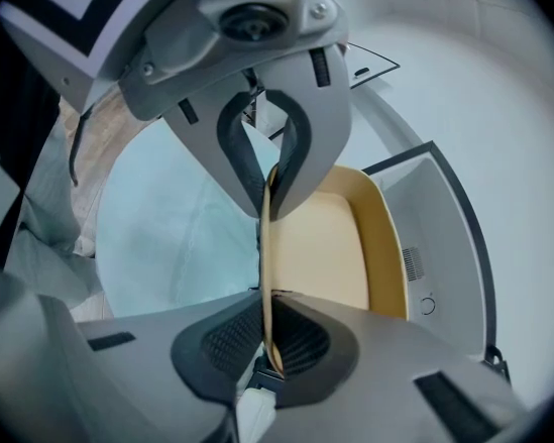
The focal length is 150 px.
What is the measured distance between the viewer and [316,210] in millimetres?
184

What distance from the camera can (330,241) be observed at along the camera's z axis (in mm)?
178

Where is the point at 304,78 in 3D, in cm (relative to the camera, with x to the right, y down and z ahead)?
(1.7, -8.3, 6.8)

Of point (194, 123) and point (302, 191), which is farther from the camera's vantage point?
point (302, 191)

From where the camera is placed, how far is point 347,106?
7.9 centimetres

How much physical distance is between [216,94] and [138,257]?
10.68 inches

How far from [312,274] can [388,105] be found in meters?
1.261

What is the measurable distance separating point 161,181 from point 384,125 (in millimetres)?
1295

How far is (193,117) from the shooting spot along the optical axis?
0.277 feet

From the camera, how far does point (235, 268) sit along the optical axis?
0.350 metres

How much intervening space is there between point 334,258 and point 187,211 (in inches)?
11.41

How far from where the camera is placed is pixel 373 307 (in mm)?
157

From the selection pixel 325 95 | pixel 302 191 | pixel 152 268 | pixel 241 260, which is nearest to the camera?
pixel 325 95

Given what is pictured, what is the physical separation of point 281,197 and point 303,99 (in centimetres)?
7.6

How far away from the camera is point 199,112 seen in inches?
3.24

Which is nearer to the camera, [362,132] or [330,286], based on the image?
[330,286]

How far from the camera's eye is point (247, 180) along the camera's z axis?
0.395 feet

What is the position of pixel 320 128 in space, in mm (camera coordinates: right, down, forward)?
(31, -64, 93)

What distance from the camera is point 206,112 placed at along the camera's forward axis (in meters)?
0.083

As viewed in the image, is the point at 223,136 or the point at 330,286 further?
the point at 330,286

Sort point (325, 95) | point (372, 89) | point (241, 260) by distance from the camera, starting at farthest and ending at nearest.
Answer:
point (372, 89), point (241, 260), point (325, 95)

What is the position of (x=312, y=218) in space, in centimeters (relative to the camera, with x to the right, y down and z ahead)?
(4.2, -0.3, 18.0)

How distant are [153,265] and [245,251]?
0.712 ft
